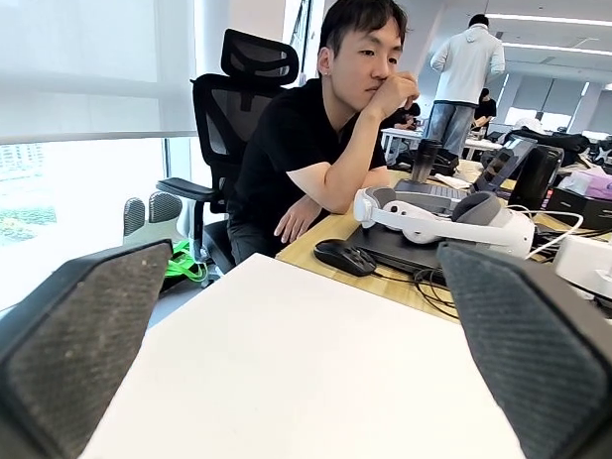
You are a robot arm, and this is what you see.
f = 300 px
- pixel (347, 266) z distance from camera: 47.4cm
- pixel (453, 253) distance from viewpoint: 8.3cm
- camera range gap pixel (203, 129) over pixel (483, 272): 101.3cm
- true distance pixel (483, 272) to pixel (453, 253): 1.5cm
- pixel (332, 449) camera distance: 22.2cm
- pixel (329, 106) distance to camera: 78.9cm
